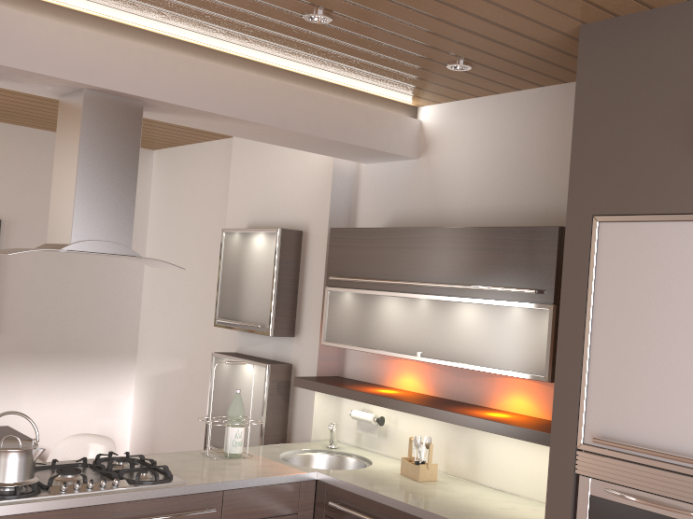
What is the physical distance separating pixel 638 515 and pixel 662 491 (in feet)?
0.38

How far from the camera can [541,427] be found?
3.27m

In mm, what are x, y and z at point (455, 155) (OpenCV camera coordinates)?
(529, -506, 4024)

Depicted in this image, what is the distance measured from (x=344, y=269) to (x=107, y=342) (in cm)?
287

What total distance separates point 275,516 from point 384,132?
1876 mm

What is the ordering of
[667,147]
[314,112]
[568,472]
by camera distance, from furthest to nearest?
[314,112], [568,472], [667,147]

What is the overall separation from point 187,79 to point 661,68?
182 cm

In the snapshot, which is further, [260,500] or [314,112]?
[314,112]

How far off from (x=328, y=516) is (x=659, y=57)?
2.35 metres

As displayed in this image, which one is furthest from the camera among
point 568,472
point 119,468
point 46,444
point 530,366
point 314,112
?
point 46,444

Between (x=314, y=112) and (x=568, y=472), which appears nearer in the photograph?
(x=568, y=472)

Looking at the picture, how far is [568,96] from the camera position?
140 inches

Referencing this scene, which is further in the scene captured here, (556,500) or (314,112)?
(314,112)

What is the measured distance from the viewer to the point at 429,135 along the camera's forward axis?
418 centimetres

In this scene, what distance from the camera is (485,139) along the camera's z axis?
153 inches

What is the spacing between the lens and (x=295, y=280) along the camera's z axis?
465 centimetres

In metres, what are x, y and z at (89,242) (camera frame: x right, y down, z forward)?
(-0.99, -0.07, 3.19)

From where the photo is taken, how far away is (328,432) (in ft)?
14.9

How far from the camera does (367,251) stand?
13.1 feet

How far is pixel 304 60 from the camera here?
3534mm

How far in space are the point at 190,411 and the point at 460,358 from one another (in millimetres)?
2819

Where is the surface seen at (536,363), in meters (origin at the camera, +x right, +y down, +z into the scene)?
(0.73, 0.40, 3.19)

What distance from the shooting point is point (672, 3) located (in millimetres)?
2546
